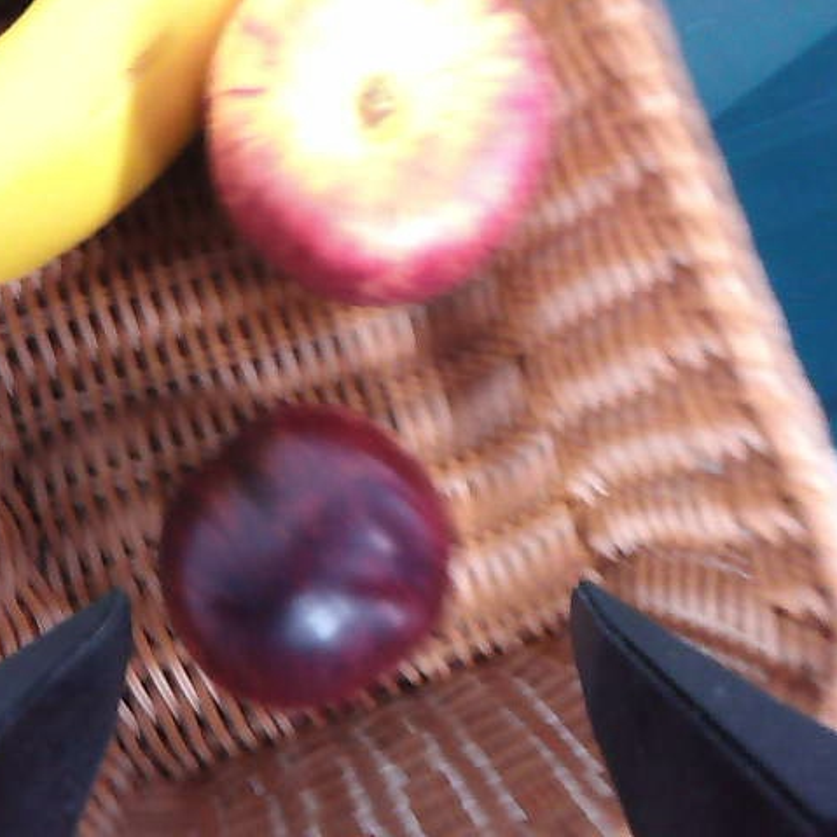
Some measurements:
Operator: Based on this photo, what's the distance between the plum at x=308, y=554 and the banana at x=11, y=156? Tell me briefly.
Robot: Roughly 91 mm.
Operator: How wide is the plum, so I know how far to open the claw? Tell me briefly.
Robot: 55 mm
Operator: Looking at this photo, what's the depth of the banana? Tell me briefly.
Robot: 146 mm.
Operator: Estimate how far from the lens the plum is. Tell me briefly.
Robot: The plum sits about 137 mm away.
